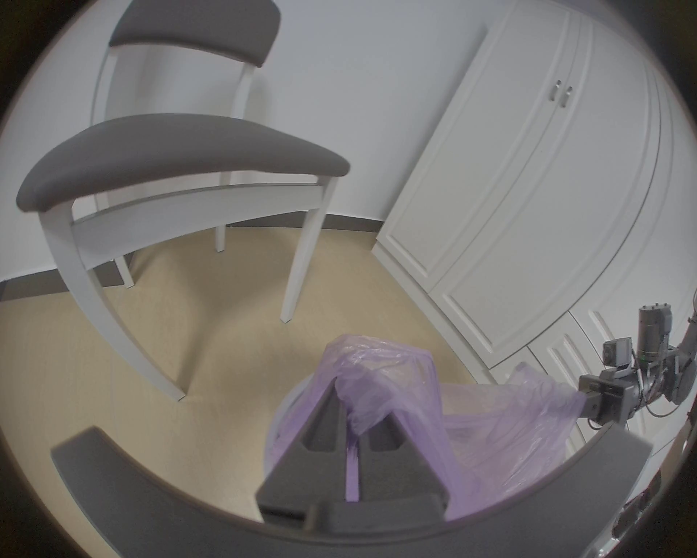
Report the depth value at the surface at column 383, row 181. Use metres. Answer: It's 0.985 metres away.
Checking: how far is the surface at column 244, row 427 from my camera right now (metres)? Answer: Maybe 0.294 metres.
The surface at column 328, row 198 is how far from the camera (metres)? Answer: Somewhere near 0.311 metres.
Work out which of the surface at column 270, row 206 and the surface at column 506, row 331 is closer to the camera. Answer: The surface at column 270, row 206 is nearer.
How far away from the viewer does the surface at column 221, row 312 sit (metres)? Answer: Its depth is about 0.456 metres.
